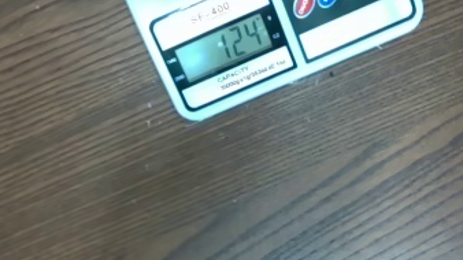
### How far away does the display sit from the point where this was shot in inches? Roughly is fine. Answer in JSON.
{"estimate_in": 10}

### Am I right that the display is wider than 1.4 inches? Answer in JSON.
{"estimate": false}

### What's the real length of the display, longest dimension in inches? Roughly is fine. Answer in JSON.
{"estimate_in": 2}

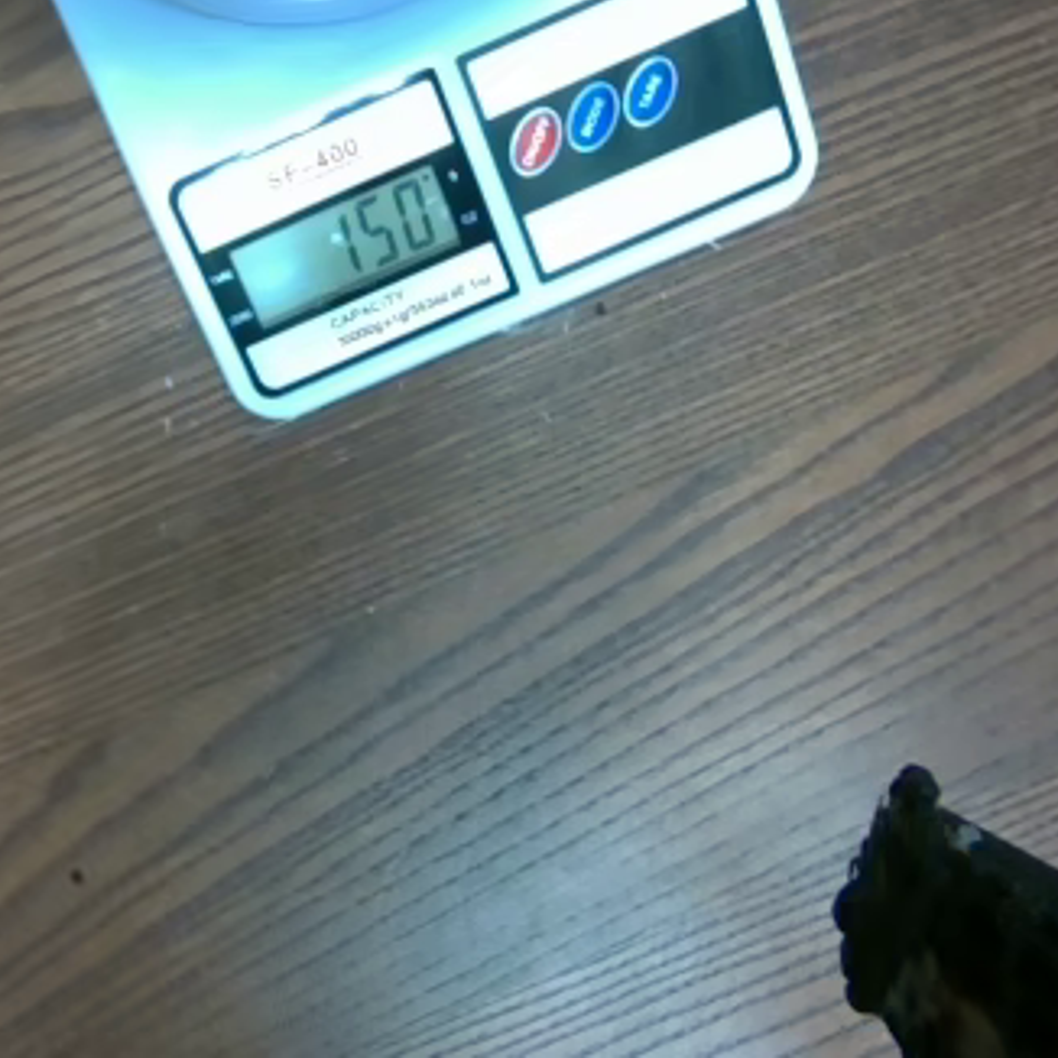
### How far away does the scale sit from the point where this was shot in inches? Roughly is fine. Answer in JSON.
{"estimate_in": 10}

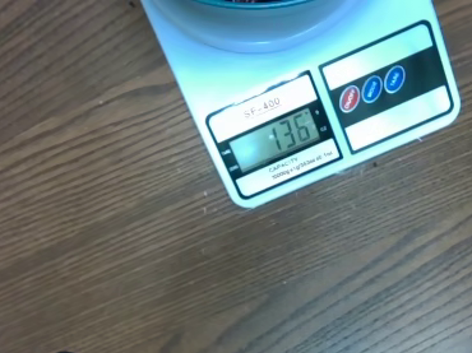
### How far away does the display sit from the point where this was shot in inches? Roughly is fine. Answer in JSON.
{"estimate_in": 10}

